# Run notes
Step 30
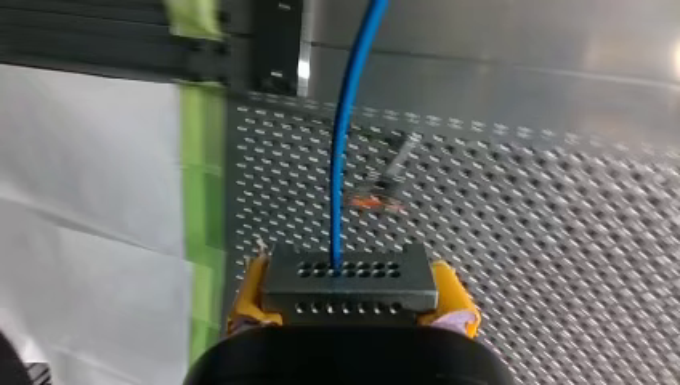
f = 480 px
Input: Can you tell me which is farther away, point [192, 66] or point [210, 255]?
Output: point [210, 255]
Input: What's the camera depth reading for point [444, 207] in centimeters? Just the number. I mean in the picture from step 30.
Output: 47.2
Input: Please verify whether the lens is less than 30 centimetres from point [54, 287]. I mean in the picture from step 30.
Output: No
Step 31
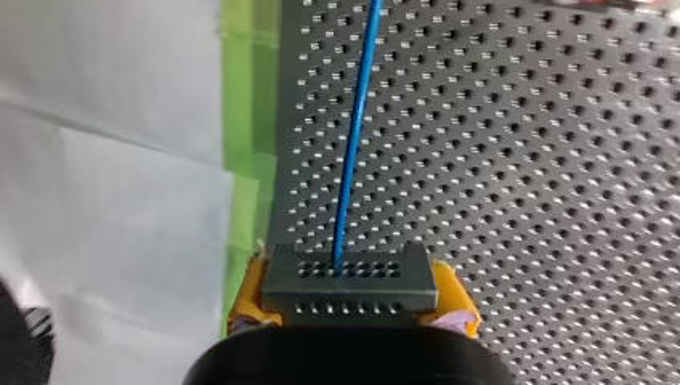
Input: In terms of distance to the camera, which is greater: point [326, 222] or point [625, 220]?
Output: point [326, 222]
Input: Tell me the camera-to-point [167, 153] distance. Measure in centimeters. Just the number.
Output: 46.5
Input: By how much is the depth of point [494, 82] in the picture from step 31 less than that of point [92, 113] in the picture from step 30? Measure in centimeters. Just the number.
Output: 18.4
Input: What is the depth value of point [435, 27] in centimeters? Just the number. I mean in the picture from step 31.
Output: 35.4
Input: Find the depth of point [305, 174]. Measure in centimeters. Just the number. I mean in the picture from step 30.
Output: 49.8
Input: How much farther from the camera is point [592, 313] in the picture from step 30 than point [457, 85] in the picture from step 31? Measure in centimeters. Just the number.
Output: 10.7
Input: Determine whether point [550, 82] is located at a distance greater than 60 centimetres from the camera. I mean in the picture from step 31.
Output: No
